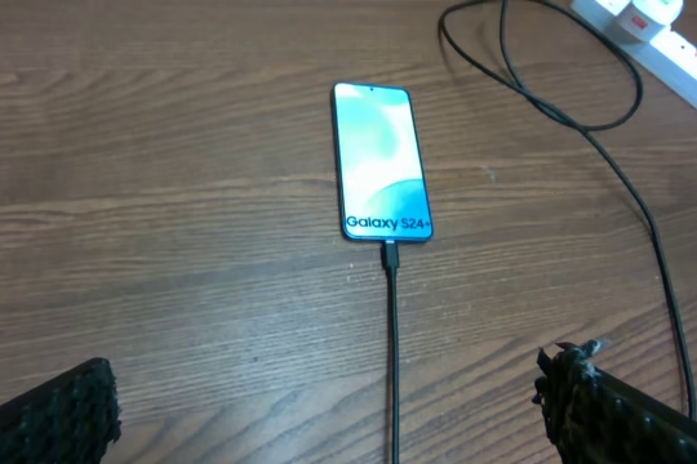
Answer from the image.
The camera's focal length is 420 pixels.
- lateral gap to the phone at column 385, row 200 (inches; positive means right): +2.2
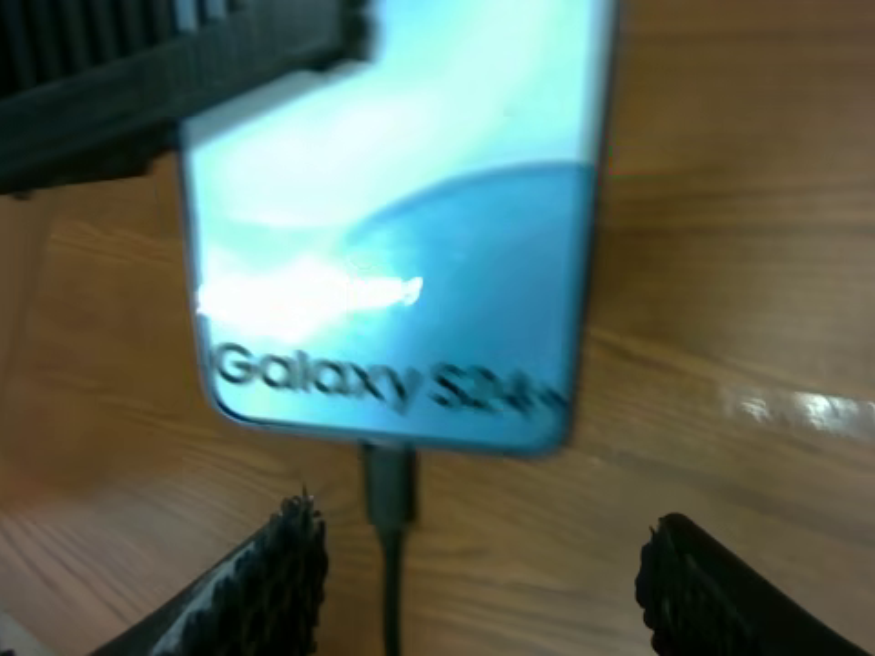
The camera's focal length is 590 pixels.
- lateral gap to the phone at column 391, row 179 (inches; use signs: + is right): -0.7
